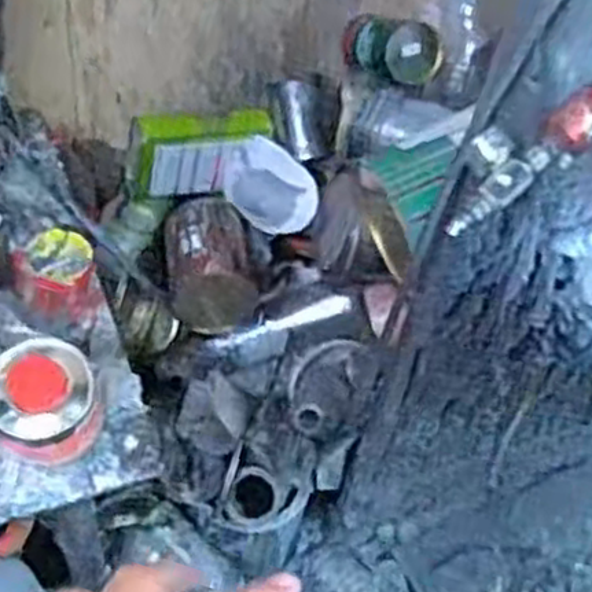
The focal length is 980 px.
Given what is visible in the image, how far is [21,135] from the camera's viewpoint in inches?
42.92

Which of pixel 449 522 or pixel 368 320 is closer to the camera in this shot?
pixel 368 320

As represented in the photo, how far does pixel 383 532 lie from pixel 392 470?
0.129 m

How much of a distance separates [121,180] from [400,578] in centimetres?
66.5

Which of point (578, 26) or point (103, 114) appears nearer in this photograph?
point (578, 26)

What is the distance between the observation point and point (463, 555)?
1401mm

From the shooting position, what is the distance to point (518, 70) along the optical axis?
0.736 meters

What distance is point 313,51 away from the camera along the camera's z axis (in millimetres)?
1261

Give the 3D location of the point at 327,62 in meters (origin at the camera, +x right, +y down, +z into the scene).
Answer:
(0.039, -0.299, 1.278)

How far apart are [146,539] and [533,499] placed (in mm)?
565

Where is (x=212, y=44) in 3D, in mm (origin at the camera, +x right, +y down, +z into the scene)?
(-102, -302, 1187)

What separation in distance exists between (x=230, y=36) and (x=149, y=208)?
0.755 feet

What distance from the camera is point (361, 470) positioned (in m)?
1.307

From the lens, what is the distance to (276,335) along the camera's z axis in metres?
1.206

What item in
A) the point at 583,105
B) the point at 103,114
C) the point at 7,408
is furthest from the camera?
the point at 103,114

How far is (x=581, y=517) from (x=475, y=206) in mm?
890

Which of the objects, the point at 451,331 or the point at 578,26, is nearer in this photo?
the point at 578,26

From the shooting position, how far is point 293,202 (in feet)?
4.174

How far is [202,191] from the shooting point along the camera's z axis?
124.0 cm

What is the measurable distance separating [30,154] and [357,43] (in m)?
0.424

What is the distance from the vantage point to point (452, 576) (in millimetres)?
1391

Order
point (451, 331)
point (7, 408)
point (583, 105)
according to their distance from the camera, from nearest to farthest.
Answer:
point (583, 105) → point (7, 408) → point (451, 331)

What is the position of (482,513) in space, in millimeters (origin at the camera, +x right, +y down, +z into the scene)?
(265, 311, 1414)
